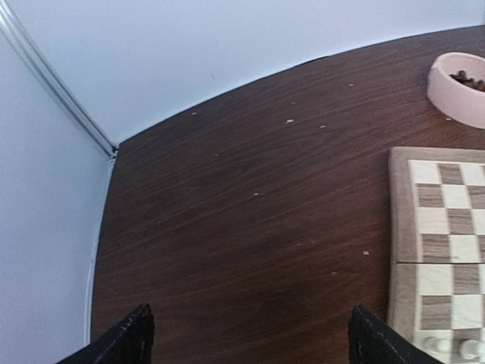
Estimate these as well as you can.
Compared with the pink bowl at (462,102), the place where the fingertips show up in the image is lower.
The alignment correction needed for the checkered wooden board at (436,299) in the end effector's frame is 15 cm to the right and 6 cm down.
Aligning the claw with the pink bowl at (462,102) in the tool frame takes 30 cm to the right and 9 cm up.
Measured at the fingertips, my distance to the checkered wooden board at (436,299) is 17 cm.
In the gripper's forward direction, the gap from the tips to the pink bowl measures 23 cm.
